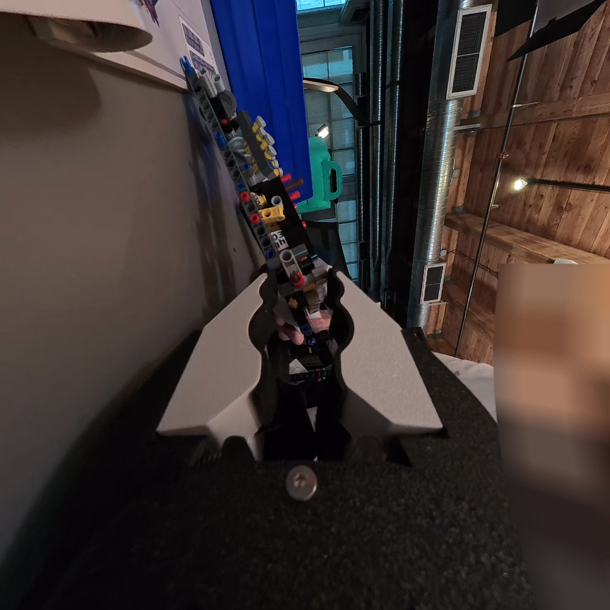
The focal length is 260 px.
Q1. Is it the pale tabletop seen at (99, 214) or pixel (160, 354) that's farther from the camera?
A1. Pixel (160, 354), I'd say.

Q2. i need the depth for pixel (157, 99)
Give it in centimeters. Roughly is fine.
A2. Roughly 14 cm.

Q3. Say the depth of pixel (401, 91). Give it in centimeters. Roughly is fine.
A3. About 462 cm from the camera.

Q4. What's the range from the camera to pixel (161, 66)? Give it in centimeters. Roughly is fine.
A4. Maybe 14 cm.

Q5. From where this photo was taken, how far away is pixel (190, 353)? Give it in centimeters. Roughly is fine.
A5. I'd say 8 cm.

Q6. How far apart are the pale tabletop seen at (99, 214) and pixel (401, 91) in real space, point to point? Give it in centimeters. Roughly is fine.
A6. approx 620 cm

